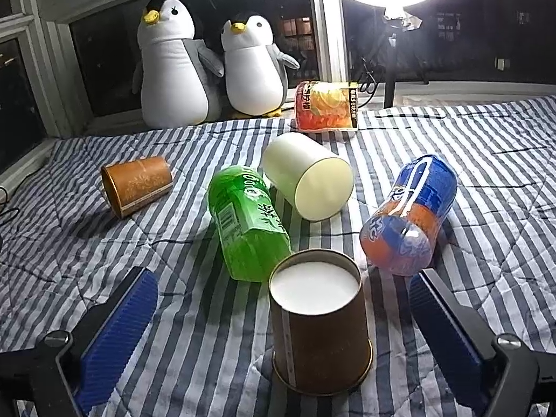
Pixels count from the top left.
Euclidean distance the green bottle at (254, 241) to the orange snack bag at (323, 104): 29.8 centimetres
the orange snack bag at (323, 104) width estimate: 9.6 centimetres
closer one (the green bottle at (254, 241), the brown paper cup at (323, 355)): The brown paper cup
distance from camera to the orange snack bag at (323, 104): 50.6 centimetres
